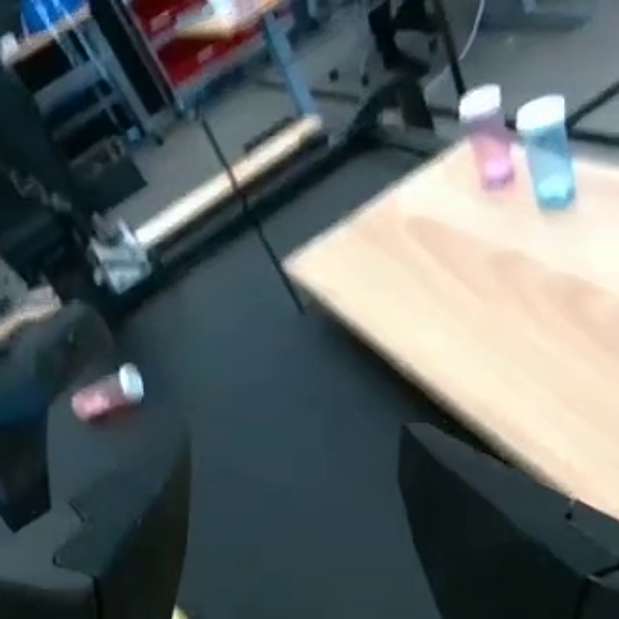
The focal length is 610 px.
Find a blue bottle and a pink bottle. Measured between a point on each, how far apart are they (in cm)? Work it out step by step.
Blue bottle: at (548, 148), depth ≈ 37.2 cm
Pink bottle: at (485, 138), depth ≈ 42.2 cm
Difference across the image ≈ 2.9 cm
Depth difference = 42.2 − 37.2 = 5.0 cm
Total distance = √(difference across the image² + depth difference²) = √(2.9² + 5.0²) = 5.8 cm
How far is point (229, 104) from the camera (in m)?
4.08
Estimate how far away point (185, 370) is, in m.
0.54
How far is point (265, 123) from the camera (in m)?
3.50
